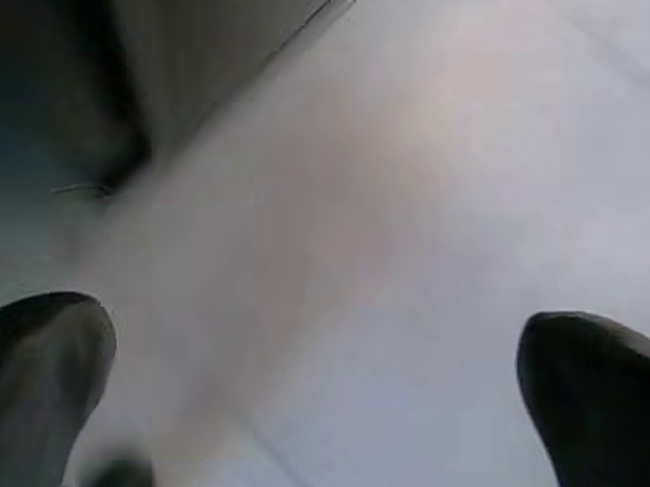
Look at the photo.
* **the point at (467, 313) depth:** 678 millimeters
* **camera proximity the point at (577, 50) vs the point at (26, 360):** the point at (26, 360)
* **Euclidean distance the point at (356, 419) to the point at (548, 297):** 229 millimeters
